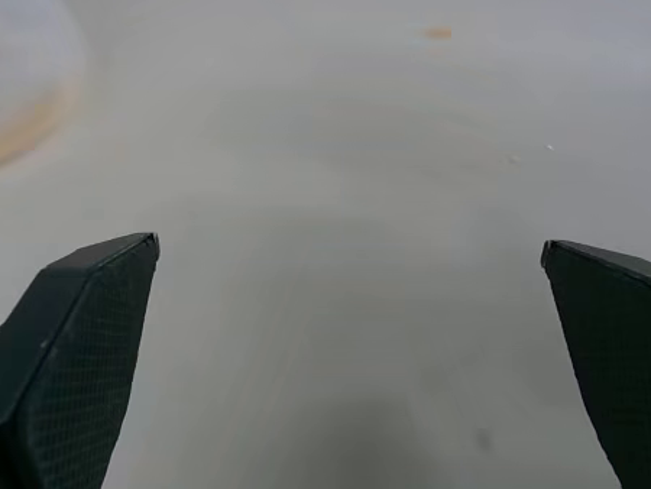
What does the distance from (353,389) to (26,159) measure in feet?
0.36

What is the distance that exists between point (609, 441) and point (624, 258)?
0.086 feet

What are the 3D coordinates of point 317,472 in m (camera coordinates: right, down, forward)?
(-0.001, 0.038, 0.095)

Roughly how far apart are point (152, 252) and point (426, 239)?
62 mm

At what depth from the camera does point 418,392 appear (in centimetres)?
10.6

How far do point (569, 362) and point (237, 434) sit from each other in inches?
2.36

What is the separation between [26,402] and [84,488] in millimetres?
18

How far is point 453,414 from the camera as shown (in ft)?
0.34

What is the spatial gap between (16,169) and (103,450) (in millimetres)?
106

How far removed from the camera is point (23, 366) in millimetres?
60

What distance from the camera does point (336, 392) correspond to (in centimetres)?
10.6

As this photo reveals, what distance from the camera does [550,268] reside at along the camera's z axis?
3.86 inches

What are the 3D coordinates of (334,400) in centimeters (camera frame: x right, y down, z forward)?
(0.2, 2.8, 10.5)

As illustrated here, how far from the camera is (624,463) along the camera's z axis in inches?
3.02

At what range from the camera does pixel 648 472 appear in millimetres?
72

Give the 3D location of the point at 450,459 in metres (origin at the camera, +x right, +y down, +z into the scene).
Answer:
(0.021, 0.036, 0.097)

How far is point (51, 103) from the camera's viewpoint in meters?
0.17

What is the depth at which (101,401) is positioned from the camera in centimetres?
7.3
